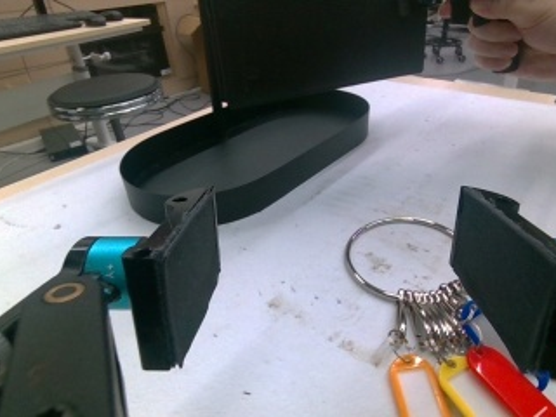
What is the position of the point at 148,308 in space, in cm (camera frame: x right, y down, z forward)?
(-2.4, 1.9, 7.3)

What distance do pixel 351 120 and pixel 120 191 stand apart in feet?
0.903

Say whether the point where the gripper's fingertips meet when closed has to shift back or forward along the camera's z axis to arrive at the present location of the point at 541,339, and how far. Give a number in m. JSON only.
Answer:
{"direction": "back", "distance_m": 0.042}

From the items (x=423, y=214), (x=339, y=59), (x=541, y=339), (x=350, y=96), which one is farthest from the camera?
(x=350, y=96)

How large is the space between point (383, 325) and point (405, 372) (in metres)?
0.032

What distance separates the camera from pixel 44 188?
1.258 feet

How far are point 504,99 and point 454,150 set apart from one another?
0.196m

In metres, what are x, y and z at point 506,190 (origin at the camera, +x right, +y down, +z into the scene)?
(0.199, -0.016, 0.315)

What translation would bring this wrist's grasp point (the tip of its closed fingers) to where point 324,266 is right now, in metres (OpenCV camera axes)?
(0.014, 0.032, 0.143)

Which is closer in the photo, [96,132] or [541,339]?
[541,339]

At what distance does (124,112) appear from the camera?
1092 mm

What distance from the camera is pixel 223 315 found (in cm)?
22.8

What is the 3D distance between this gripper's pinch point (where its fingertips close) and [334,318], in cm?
12.0

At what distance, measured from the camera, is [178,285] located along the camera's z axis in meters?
0.078

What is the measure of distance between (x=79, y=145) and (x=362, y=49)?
2053mm

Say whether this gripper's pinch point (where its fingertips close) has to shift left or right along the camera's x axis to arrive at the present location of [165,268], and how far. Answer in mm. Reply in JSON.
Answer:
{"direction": "left", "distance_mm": 38}

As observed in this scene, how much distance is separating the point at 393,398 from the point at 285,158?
0.268 metres

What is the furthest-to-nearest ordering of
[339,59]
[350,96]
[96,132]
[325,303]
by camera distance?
[96,132] > [350,96] > [339,59] > [325,303]

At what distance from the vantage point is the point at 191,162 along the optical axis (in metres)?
0.406

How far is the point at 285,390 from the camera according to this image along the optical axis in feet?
0.605

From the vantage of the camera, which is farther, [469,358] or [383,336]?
[383,336]

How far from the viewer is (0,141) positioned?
83.90 inches

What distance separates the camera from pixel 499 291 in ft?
0.276

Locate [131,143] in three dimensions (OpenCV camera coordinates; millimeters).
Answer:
(-190, -85, 502)

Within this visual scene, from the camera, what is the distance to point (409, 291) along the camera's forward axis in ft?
0.740

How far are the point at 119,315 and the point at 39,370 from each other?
0.200 m
